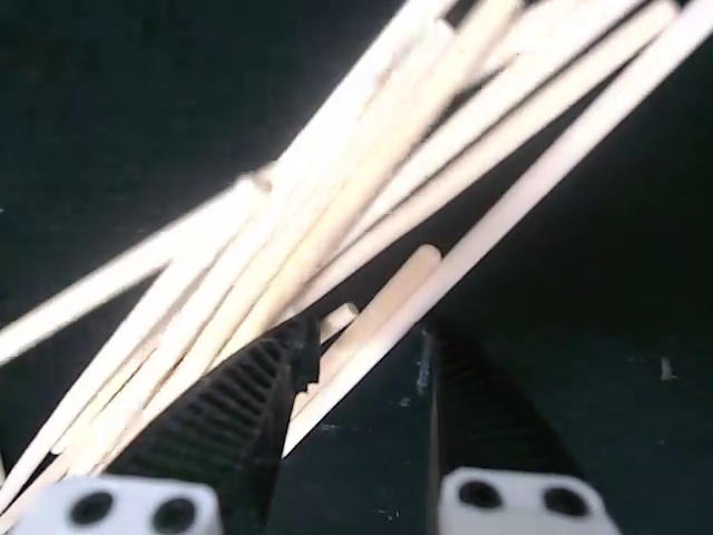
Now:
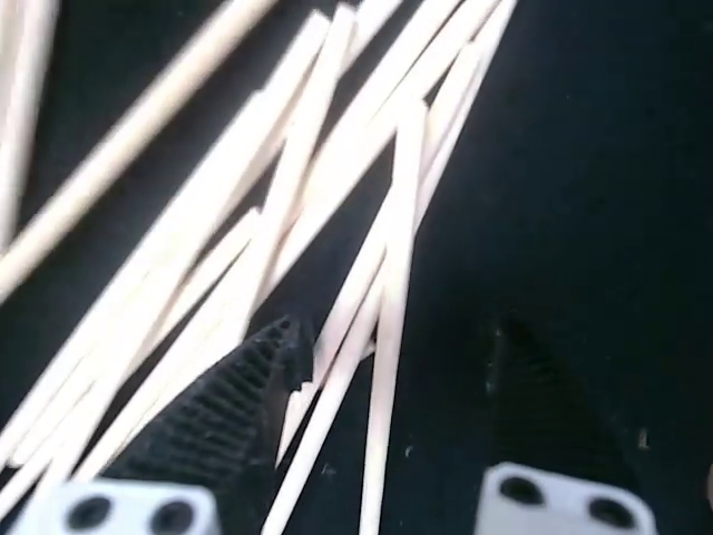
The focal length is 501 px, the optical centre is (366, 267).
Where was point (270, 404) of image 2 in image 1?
on the gripper
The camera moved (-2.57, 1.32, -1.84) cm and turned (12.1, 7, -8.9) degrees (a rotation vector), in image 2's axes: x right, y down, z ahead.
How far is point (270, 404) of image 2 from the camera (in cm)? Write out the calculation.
Same point in image 1: it moves with the camera, so can't triangulate
Estimated depth ≈ 10.3 cm
